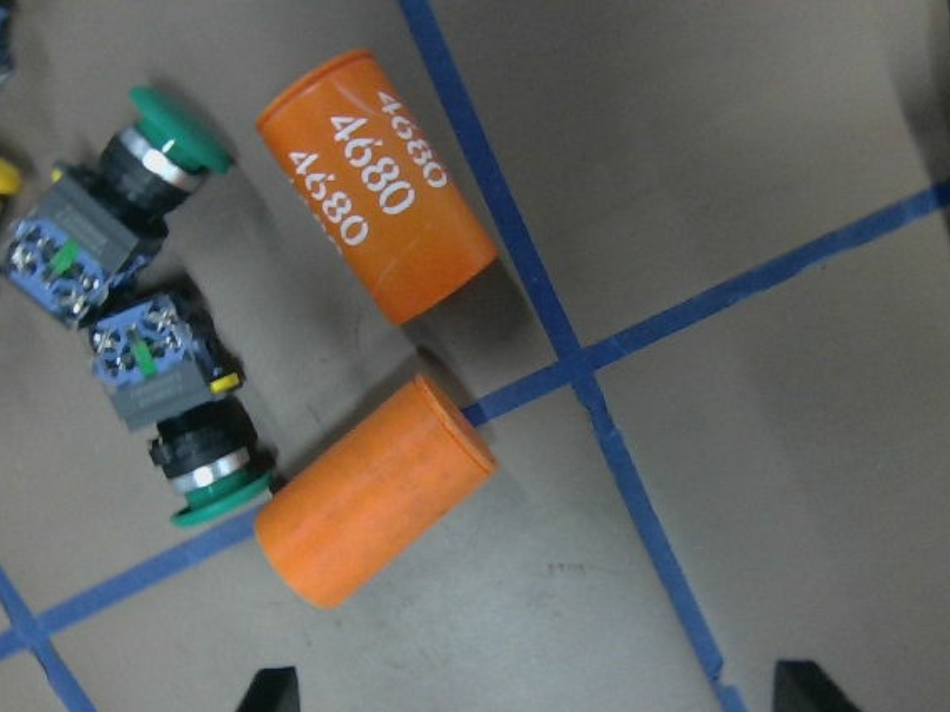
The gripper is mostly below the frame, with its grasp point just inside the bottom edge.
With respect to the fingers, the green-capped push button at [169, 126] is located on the left.
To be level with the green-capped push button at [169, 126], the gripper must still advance 10.3 cm.
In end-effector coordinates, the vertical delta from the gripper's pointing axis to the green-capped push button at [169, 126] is 13.6 cm up.
